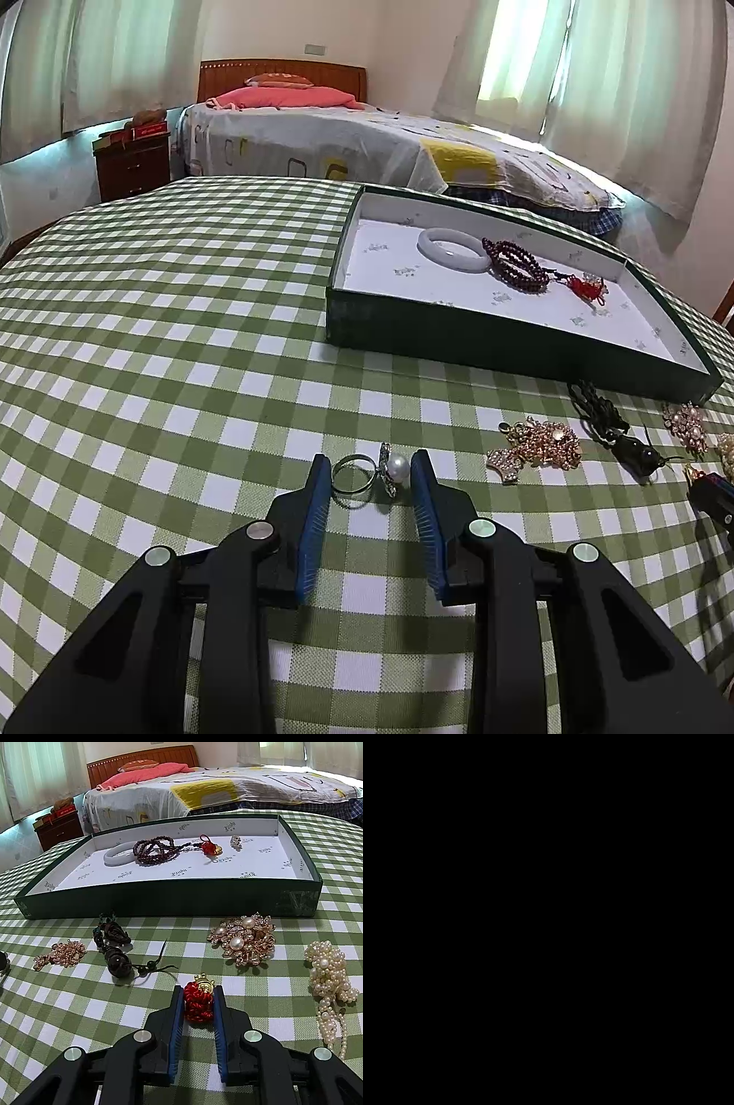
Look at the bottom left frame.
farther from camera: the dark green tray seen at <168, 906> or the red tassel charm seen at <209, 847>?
The red tassel charm is the more distant one.
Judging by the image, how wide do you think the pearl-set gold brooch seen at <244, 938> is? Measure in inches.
It's about 1.7 in across.
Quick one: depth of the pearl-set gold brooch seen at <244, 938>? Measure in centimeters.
Maybe 14.9 cm.
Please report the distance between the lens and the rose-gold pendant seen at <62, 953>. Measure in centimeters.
Around 17.0 cm.
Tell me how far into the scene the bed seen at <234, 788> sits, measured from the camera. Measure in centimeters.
About 60.0 cm from the camera.
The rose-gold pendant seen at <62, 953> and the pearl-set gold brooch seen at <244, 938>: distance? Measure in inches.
Estimated: 5.9 in.
